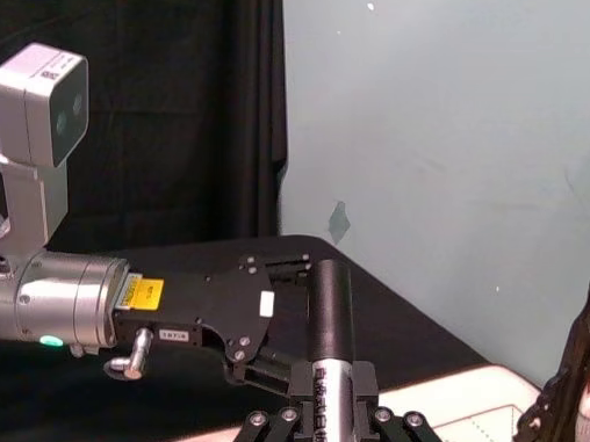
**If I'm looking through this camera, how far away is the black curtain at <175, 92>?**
882 mm.

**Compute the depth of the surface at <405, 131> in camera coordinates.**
597 mm.

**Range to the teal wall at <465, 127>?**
502 mm.

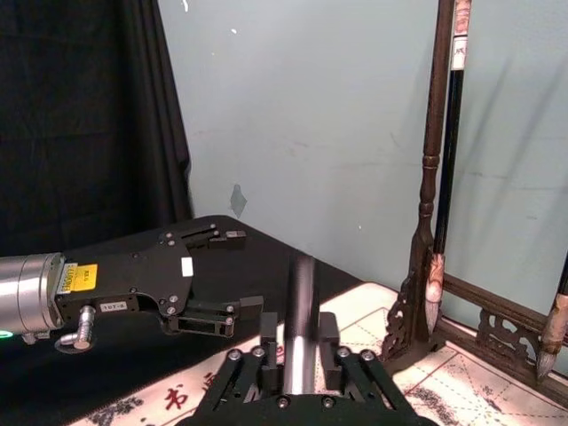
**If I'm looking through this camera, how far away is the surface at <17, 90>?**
701 mm.

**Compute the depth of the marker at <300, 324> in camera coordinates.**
157 mm.

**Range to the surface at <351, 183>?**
500 mm.

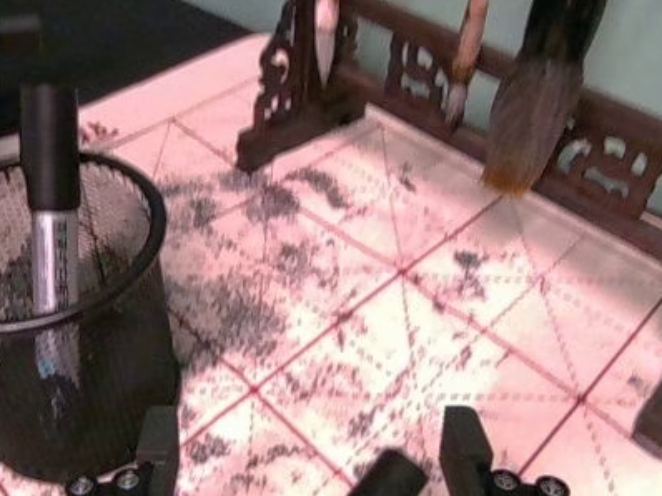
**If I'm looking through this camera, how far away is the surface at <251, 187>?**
387 mm.

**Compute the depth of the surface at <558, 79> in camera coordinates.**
258 mm.

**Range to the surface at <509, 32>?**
406 mm.

